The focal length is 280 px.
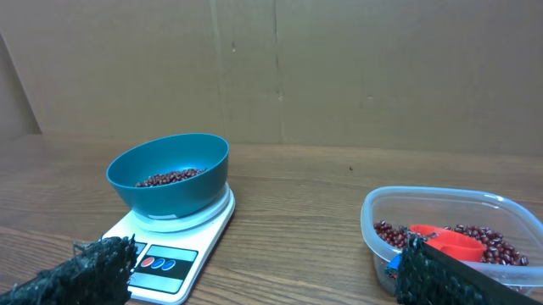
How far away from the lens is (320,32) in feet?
1.76

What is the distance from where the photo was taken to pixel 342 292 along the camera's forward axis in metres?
0.28

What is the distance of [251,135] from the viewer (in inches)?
26.39

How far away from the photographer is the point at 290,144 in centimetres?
65.0

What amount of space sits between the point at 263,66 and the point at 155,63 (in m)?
0.28

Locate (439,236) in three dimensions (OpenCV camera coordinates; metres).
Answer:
(0.173, 0.087, 0.278)

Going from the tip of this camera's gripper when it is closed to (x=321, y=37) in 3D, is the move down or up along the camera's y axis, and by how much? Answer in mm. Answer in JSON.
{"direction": "up", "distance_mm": 259}

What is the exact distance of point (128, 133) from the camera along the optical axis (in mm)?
781

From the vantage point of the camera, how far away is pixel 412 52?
1.660ft

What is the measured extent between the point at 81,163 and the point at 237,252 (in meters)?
0.51

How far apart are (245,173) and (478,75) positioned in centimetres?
46.0

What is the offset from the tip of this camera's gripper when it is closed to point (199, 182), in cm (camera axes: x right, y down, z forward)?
(-8.4, 0.3, 24.0)

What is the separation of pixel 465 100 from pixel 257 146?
429 millimetres

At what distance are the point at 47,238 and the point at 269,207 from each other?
13.13 inches

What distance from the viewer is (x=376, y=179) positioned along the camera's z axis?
1.575ft

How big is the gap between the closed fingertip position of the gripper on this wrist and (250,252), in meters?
0.27

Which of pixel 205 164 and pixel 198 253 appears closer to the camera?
pixel 198 253

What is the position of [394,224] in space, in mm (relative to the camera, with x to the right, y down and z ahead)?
(153, 89, 333)

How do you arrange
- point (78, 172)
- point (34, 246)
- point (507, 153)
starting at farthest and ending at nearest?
1. point (78, 172)
2. point (507, 153)
3. point (34, 246)

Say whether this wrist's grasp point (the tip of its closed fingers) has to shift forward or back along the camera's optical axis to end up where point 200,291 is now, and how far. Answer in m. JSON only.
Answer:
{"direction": "forward", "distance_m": 0.206}

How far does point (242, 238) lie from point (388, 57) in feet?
1.39

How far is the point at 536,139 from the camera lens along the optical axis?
1.645 ft

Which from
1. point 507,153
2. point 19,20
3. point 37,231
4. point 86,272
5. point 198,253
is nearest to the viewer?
point 86,272

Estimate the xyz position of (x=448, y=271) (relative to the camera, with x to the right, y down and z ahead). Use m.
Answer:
(0.047, 0.031, 0.071)

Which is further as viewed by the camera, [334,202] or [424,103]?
[424,103]

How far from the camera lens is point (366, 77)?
1.790ft

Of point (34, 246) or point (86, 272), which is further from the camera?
point (34, 246)
